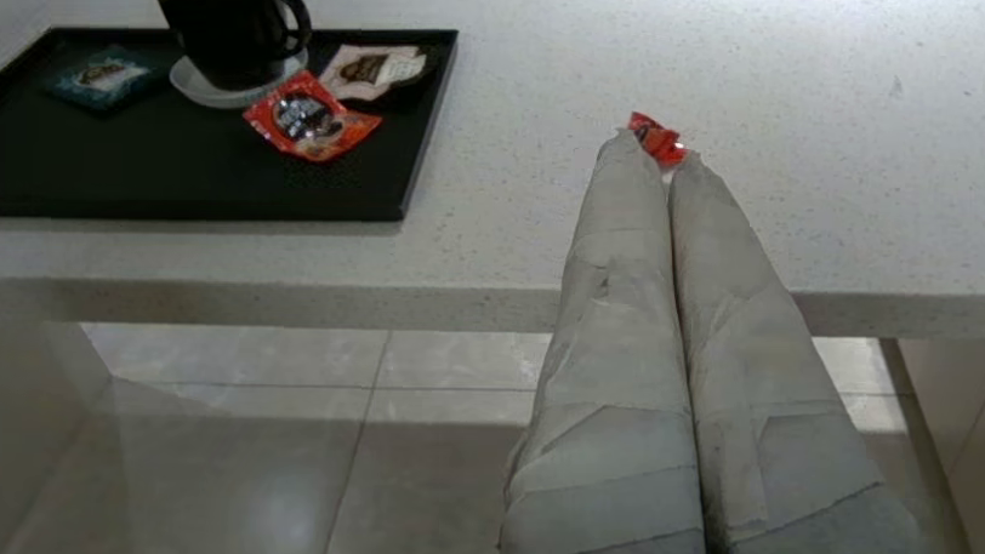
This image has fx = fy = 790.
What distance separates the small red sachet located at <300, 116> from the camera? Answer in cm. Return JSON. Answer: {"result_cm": 56.2}
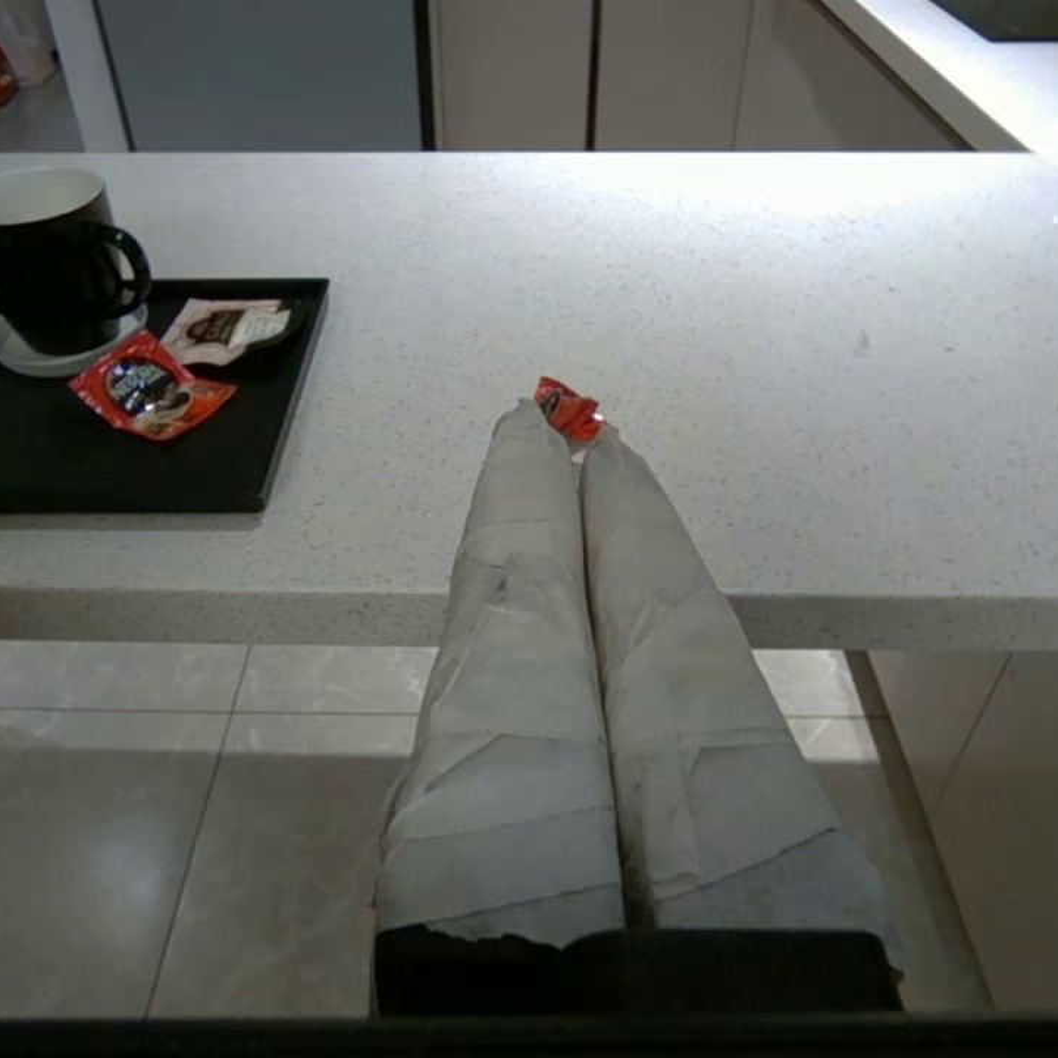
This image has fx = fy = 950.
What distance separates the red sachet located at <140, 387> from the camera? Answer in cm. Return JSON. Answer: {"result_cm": 56.4}
